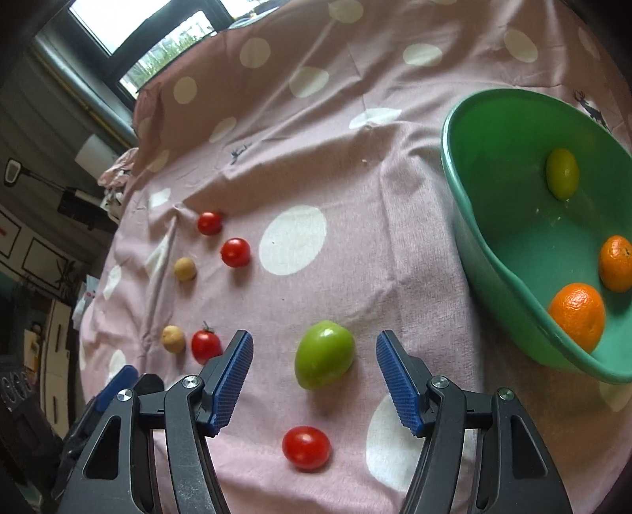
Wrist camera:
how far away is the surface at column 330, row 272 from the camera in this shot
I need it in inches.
7.2 inches
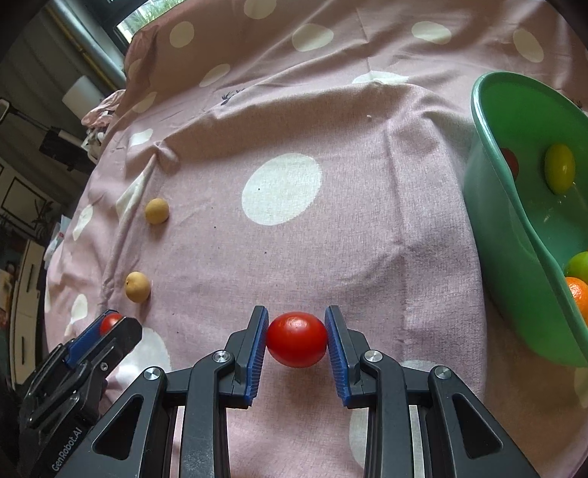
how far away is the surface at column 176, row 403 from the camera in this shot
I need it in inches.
2.4 inches
